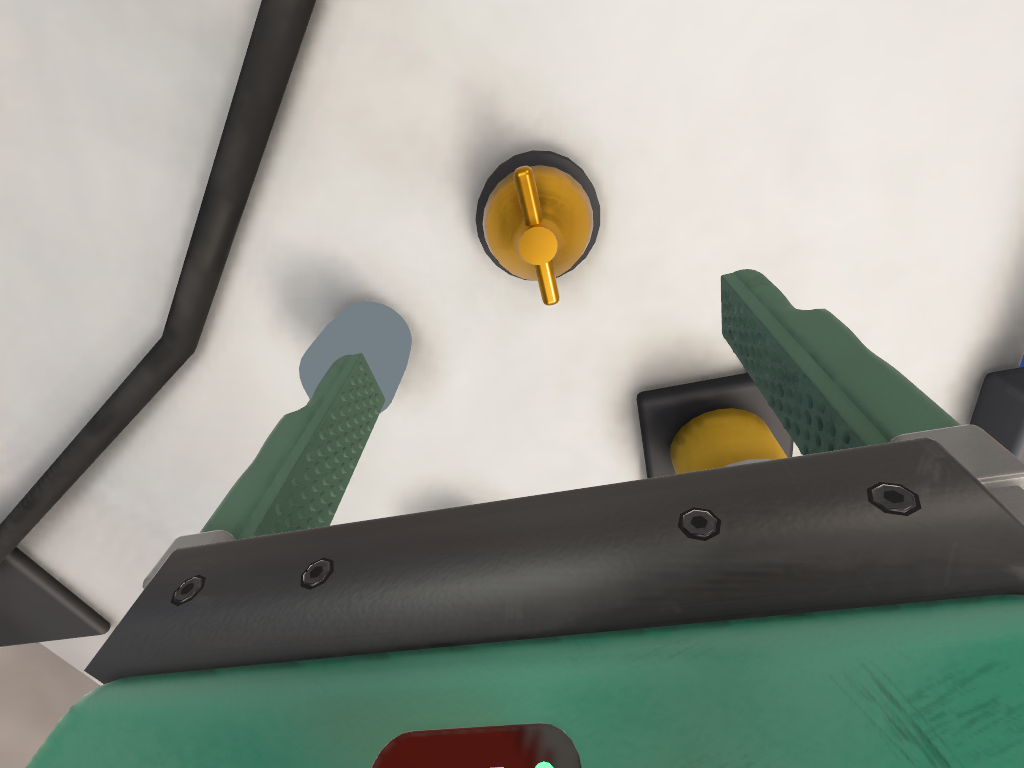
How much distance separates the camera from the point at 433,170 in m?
0.230

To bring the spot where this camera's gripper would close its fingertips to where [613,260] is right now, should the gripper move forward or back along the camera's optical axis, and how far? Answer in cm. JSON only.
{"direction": "forward", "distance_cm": 9.9}

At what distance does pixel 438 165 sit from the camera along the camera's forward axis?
0.751 feet

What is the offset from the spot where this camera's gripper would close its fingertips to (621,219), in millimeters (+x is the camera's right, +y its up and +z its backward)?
(47, 69, -87)

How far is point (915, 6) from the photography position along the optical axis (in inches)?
7.48

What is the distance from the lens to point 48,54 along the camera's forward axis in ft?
0.691

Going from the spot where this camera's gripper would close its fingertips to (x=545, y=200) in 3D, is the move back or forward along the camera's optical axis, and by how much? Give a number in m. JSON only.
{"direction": "forward", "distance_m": 0.050}

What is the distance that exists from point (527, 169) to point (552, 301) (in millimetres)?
56

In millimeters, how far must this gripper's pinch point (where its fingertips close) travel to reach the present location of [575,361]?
136

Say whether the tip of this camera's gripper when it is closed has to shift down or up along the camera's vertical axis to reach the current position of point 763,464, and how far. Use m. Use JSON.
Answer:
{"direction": "down", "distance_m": 0.023}

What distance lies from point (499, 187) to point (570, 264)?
0.152ft

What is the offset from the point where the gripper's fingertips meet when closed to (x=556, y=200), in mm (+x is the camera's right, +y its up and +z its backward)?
(11, 64, -51)

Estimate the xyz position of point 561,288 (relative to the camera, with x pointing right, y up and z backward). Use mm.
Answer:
(27, 52, -260)

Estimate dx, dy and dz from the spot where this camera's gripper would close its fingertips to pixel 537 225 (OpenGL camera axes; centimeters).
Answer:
(0.3, 5.2, -4.5)

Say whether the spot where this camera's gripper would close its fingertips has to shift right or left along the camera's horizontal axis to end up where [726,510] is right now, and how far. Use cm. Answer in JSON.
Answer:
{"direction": "right", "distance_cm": 1.8}

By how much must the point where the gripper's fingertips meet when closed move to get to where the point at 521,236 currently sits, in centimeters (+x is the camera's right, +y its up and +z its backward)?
(-0.4, 4.8, -4.6)

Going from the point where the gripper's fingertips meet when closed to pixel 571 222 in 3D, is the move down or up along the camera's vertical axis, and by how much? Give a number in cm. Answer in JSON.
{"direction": "up", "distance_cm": 5.6}

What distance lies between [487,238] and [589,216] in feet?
0.155

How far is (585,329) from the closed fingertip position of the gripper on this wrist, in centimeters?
12.7

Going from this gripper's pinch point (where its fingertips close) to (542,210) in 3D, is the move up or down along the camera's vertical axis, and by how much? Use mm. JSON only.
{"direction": "up", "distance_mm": 60}
